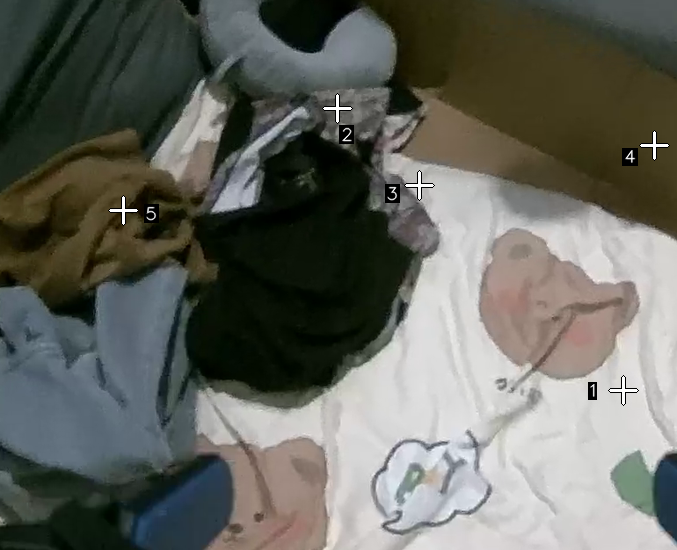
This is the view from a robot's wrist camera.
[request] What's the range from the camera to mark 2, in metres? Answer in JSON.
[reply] {"result_m": 0.848}
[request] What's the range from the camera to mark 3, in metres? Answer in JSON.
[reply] {"result_m": 0.878}
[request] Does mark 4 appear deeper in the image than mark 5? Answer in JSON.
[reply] {"result": true}
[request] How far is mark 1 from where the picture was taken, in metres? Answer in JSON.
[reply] {"result_m": 0.677}
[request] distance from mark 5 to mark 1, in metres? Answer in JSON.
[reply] {"result_m": 0.577}
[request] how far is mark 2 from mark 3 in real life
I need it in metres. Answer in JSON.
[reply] {"result_m": 0.152}
